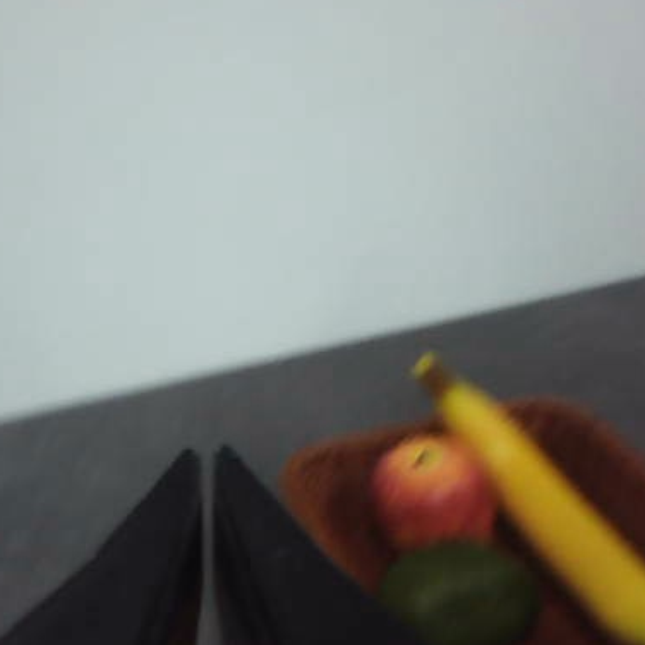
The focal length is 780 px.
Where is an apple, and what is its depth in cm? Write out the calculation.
Location: (431, 494)
Edges: (373, 496), (489, 484)
Size in pixels = √((489 − 373)² + (496 − 484)²) = 117 px
Actual size ≈ 6.3 cm
Distance from the camera = focal length × actual size ÷ size in pixels = 780 × 6.3 ÷ 117 = 42.0 cm
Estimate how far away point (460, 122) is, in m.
0.745
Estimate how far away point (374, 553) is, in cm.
46.9
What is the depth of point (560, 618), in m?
0.401
